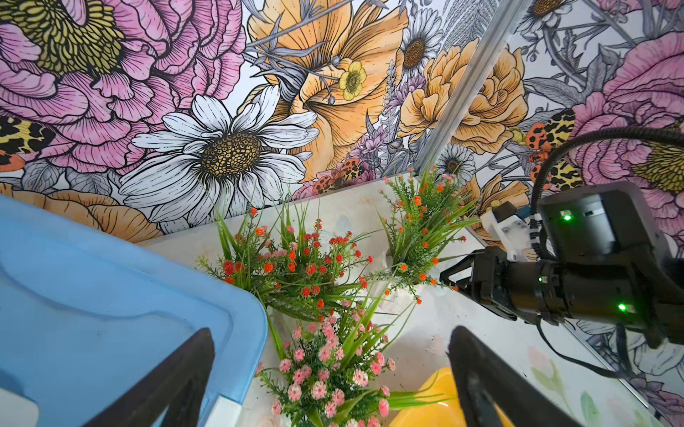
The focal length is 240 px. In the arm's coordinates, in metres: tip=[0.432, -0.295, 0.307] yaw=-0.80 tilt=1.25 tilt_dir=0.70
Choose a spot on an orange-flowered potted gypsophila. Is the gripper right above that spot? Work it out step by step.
Orange-flowered potted gypsophila: pixel (293, 272)
Where the gripper would land: (299, 397)
Gap right in the image ≈ -0.016 m
Gap up in the image ≈ 0.111 m
Image right, in the arm's axes = (cos(yaw), sin(yaw)) = (cos(-0.80), sin(-0.80)) = (0.697, -0.717)
Image up, in the arm's axes = (-sin(yaw), cos(yaw)) = (0.717, 0.697)
Move = gap right × image right + gap up × image up = -0.016 × (0.697, -0.717) + 0.111 × (0.717, 0.697) = (0.068, 0.089) m
New position = tip + move = (0.432, -0.295) + (0.068, 0.089) = (0.500, -0.206) m
Length of the move = √(0.068² + 0.089²) = 0.112 m
Lined up (within 0.02 m)? 0.112 ≥ 0.02, so no
